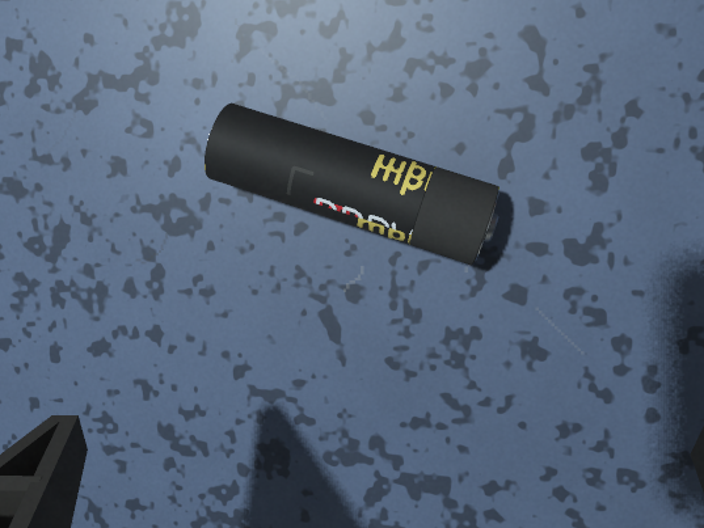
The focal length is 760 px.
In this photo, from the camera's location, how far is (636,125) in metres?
0.132

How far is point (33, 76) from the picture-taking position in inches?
5.85

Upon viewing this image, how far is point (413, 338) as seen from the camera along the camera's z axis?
0.145 meters

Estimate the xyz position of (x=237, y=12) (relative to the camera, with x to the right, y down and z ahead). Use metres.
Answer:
(-0.021, -0.047, 0.140)

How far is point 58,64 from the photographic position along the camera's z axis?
5.80 inches

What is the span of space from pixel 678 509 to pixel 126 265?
11.4 cm

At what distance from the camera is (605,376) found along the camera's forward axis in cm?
14.0

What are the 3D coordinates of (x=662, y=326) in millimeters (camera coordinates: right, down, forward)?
(54, 11, 137)

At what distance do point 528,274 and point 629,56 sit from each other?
4.1cm

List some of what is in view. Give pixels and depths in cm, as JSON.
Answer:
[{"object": "battery", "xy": [352, 182], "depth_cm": 12.7}]

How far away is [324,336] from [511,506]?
0.048 metres

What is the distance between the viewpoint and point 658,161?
132 mm

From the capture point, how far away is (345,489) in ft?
0.501

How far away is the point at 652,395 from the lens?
0.139 metres
